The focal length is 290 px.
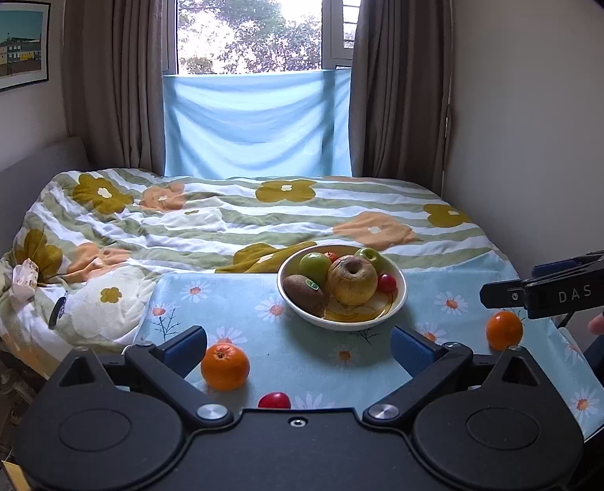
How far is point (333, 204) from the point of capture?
1165 mm

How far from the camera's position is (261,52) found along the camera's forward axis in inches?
54.04

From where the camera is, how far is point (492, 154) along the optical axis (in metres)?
1.034

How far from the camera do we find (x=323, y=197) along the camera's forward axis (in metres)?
1.195

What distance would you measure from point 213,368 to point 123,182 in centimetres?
135.7

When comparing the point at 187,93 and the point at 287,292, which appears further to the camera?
the point at 187,93

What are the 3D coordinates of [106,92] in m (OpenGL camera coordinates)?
(-1.054, 0.856, -1.157)

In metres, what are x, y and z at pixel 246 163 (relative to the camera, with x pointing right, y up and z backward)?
(-0.323, 0.486, -1.644)

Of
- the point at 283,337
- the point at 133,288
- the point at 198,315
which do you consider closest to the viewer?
the point at 283,337

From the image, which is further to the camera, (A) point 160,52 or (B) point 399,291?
(A) point 160,52

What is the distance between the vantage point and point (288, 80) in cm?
143.9

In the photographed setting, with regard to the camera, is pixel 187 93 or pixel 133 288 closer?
pixel 133 288

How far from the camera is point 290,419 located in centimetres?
5.9

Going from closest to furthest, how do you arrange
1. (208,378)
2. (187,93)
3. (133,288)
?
1. (208,378)
2. (133,288)
3. (187,93)

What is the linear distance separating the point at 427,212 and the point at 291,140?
892mm

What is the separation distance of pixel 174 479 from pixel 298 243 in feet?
2.957

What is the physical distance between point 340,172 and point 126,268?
1.332 m

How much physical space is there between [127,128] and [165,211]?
2.151 feet

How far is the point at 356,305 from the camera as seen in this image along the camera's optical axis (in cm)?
39.9

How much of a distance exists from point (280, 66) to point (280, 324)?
5.015 ft

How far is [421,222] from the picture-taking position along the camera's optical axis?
3.464 feet

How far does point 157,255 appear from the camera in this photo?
2.879 feet

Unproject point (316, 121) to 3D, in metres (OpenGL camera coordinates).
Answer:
(0.086, 0.713, -1.571)
